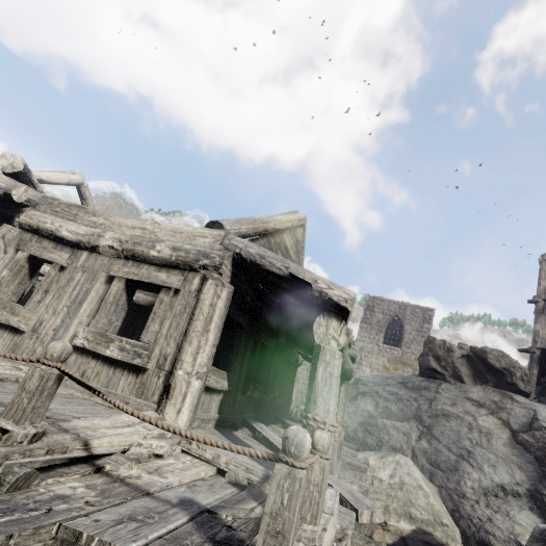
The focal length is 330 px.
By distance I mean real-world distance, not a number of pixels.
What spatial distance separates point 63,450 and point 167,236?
3795mm

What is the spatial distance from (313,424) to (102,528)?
2.57m

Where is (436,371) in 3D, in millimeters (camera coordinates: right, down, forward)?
(7354, 4430, 14571)

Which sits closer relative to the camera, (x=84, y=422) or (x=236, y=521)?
(x=236, y=521)

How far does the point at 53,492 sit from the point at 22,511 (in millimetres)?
377

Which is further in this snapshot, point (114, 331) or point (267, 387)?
point (267, 387)

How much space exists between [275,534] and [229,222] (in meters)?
4.96

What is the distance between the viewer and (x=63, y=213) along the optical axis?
688 centimetres

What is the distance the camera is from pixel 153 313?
17.6ft

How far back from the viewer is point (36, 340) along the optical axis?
567 cm

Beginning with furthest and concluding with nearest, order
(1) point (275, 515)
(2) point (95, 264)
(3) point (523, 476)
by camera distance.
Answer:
(3) point (523, 476) > (2) point (95, 264) > (1) point (275, 515)

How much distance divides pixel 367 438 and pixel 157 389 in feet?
39.6

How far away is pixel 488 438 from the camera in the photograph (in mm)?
11216

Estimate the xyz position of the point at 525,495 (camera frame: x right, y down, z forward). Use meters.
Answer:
(7.56, 6.64, 9.62)

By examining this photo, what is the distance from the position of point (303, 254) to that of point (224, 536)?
927cm

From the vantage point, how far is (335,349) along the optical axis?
4.62 metres

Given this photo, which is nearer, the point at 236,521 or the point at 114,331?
the point at 236,521

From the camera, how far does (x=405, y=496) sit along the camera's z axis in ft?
33.0

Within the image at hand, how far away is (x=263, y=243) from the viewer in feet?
26.4

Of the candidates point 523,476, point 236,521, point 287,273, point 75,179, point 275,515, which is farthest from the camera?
point 75,179

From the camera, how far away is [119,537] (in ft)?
6.99

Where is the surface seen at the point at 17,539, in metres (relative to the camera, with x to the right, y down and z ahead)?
(-1.35, 1.42, 1.92)

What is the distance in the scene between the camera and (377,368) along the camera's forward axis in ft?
93.3
